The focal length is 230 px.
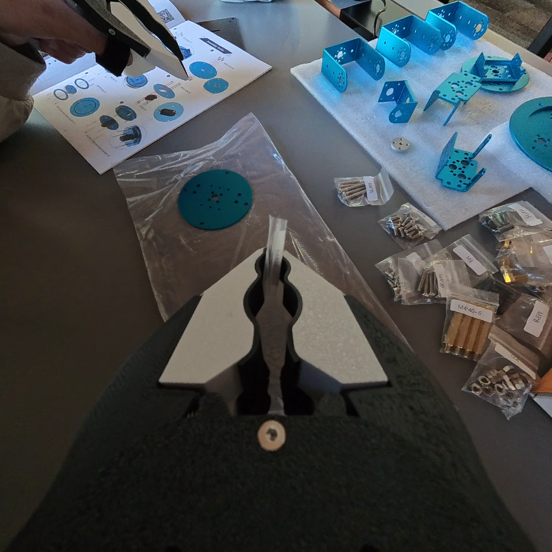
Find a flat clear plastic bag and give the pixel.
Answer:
(185, 254)

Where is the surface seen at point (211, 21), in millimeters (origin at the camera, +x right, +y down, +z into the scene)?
(-113, -444, 404)

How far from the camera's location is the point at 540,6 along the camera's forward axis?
1.89 meters

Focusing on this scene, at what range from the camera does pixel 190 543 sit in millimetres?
37

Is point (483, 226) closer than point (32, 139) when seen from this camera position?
Yes

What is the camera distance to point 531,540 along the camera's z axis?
137 mm

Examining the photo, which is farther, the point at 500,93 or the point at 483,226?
the point at 500,93

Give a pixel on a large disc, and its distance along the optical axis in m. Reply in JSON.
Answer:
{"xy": [534, 131], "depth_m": 0.240}

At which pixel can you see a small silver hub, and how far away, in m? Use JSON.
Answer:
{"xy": [400, 144], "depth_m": 0.263}

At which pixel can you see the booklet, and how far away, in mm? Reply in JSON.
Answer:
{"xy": [245, 71], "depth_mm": 341}

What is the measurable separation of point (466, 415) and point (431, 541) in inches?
6.96

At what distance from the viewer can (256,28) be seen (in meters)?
0.39

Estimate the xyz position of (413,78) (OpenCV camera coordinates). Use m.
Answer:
(0.187, -0.268, 0.314)

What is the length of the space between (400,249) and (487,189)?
11.8 centimetres

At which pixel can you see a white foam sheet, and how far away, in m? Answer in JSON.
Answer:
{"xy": [358, 119], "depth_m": 0.287}

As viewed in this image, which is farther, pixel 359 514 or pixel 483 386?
pixel 483 386

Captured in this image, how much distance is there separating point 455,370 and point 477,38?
473 mm

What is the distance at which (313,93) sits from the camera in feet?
1.02

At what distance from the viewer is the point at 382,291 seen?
0.664 feet

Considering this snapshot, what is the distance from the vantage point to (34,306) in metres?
0.21

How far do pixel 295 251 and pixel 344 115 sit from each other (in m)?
0.20

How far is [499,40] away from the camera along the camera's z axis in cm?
35.1

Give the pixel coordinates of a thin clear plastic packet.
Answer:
(277,236)
